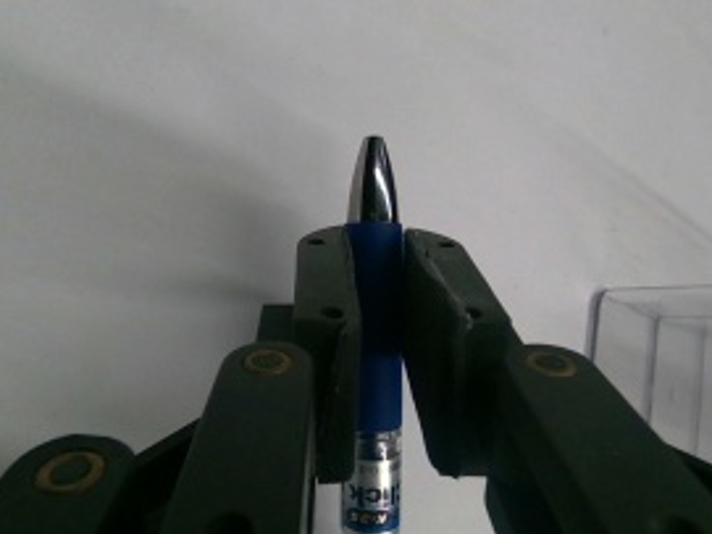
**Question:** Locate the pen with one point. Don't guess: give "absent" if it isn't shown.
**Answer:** (377, 285)

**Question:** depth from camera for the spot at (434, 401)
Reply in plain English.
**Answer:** The depth is 85 mm.

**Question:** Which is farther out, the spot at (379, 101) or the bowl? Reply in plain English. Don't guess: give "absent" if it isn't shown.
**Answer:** absent

